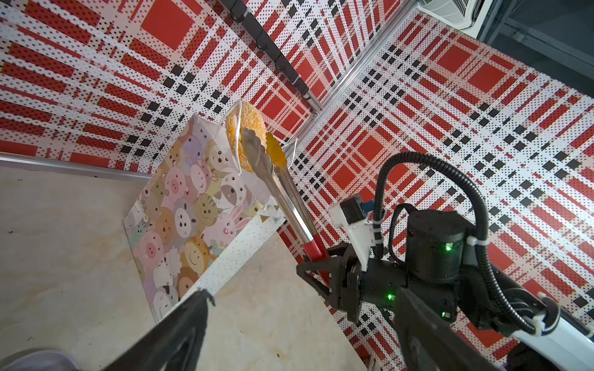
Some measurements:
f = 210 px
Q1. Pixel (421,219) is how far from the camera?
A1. 9.8 in

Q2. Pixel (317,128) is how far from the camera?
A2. 34.6 in

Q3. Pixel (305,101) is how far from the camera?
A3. 30.9 in

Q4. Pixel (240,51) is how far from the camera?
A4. 20.3 in

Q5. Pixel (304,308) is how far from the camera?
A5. 24.9 in

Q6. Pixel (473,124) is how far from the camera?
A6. 25.6 in

